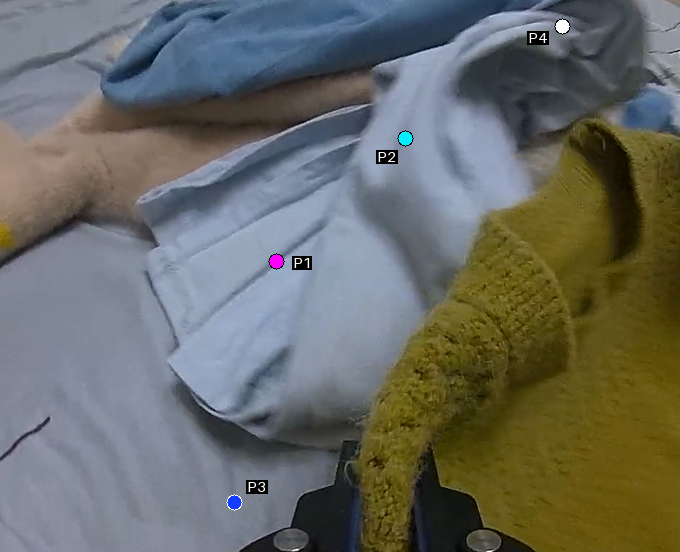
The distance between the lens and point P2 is 19cm.
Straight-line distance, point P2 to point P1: 8cm.
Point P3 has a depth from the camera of 17cm.
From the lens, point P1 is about 21cm away.
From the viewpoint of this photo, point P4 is 19cm away.
